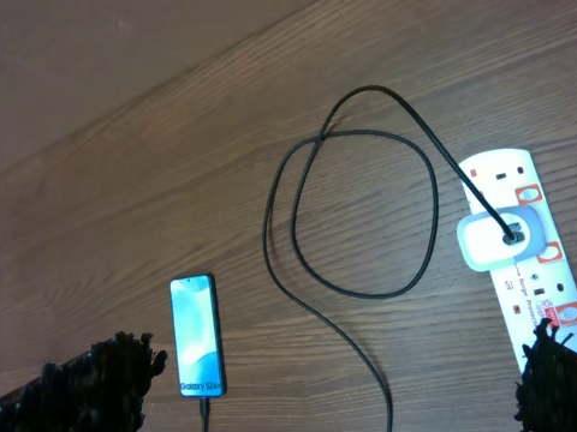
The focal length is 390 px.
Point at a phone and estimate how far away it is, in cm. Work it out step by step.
Position in the image: (192, 288)
Edge pixels: (191, 276), (203, 396)
Size in the image = sqrt((203 - 191)**2 + (396 - 276)**2) = 121 px
Actual size ~ 15.7 cm
Depth = focal length * actual size / size in the image = 390 * 15.7 / 121 = 50.6 cm
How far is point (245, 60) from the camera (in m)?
0.532
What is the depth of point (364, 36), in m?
0.461
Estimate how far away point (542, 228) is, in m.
0.326
